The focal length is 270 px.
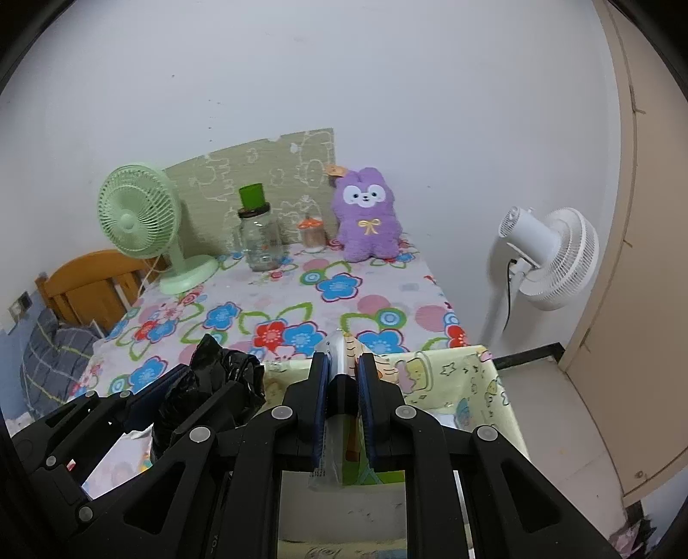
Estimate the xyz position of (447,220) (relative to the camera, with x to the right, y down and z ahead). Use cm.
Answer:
(28.8, -20.3, 66.1)

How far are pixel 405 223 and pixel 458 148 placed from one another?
9.86 inches

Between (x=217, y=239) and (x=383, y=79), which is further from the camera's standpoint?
(x=217, y=239)

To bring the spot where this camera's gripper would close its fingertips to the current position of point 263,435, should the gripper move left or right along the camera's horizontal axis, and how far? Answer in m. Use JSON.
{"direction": "left", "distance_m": 0.024}

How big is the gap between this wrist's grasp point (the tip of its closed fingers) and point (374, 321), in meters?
0.269

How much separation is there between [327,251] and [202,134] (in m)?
0.448

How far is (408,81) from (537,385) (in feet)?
4.320

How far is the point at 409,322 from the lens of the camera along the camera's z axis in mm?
382

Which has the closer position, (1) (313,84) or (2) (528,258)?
(1) (313,84)

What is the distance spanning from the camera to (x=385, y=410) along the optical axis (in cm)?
7.9

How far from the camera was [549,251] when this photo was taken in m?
0.494

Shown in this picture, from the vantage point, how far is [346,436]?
94 millimetres

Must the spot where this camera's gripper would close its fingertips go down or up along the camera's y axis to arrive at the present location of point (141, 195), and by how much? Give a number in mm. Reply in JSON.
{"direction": "up", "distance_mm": 226}

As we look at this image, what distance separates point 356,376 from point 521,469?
0.256ft

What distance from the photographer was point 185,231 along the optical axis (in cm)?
64.7

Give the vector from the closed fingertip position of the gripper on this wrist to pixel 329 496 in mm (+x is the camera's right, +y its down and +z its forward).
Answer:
(-12, 141, 56)

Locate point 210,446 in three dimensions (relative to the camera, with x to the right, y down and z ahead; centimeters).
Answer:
(-3.8, 4.4, 6.1)

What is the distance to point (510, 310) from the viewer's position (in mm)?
638

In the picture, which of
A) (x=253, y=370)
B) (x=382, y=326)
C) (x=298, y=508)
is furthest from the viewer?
(x=382, y=326)

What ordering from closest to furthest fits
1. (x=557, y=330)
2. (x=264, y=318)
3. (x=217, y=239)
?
(x=264, y=318) → (x=217, y=239) → (x=557, y=330)

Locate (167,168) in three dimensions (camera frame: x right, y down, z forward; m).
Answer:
(-0.469, -0.341, 0.539)

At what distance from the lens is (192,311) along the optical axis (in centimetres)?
47.0

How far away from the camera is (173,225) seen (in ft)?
1.468

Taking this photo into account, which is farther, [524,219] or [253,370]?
[524,219]

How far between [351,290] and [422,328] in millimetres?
150

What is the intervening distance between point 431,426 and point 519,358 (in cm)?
132.2

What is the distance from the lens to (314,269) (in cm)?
54.7
